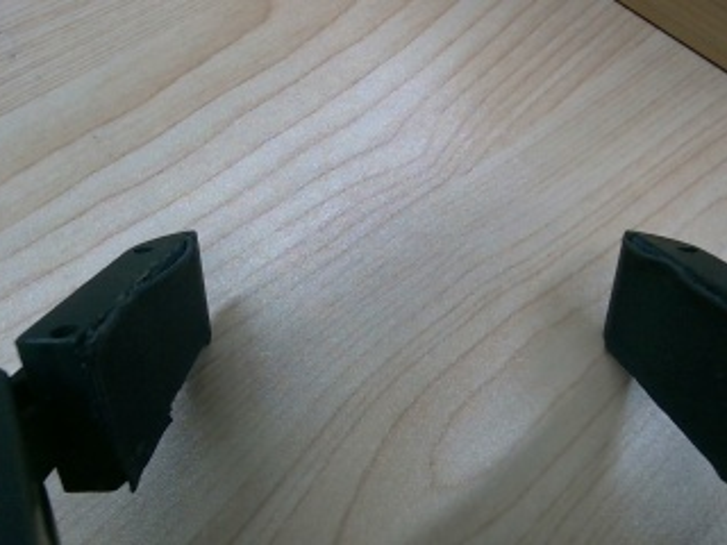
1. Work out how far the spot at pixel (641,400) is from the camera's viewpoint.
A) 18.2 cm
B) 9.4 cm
B
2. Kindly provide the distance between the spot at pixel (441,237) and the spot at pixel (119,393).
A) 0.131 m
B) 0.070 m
B
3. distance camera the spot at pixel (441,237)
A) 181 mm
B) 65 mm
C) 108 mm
C
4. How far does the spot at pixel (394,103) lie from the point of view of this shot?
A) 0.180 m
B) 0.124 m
B
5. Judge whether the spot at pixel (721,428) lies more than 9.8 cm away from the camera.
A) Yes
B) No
B
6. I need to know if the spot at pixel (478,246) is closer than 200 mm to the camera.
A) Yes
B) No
A
